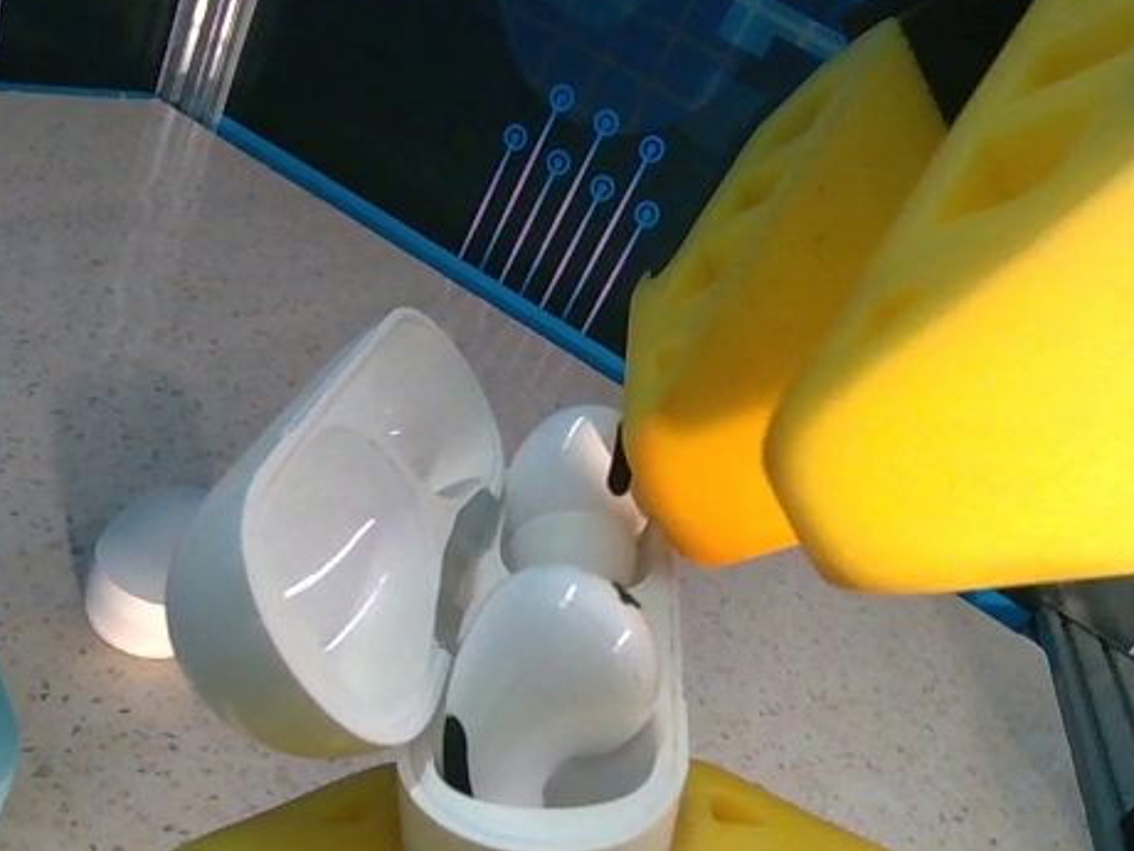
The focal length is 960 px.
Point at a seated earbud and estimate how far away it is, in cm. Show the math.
Pixel: (553, 686)
Edges: (452, 669), (653, 709)
Apparent size = √((653 − 452)² + (709 − 669)²) = 205 px
Physical size ≈ 1.4 cm
Distance = focal length × physical size / apparent size = 960 × 1.4 / 205 = 6.6 cm
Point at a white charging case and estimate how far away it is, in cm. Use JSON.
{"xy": [306, 605], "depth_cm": 6.2}
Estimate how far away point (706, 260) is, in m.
0.110
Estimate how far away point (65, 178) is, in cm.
51.0
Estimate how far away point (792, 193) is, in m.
0.101
